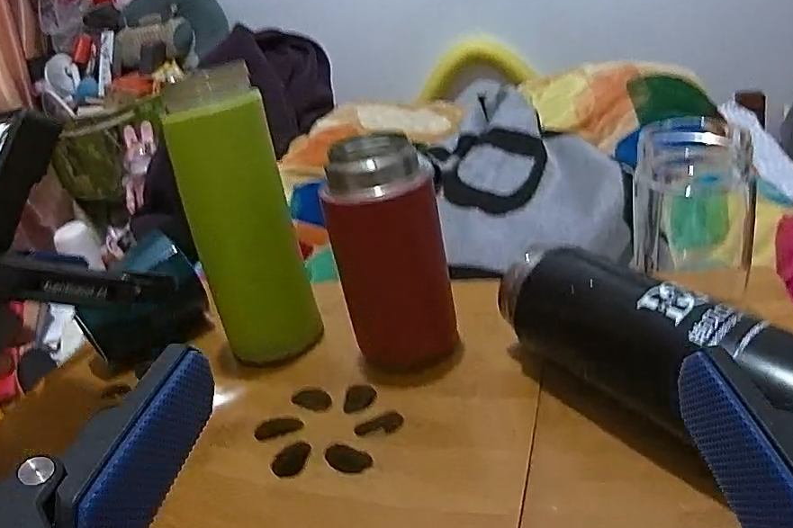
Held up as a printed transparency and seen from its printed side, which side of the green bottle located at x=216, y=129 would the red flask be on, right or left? right
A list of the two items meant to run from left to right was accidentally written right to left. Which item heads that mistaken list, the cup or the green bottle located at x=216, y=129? the cup
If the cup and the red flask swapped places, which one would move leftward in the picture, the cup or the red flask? the cup
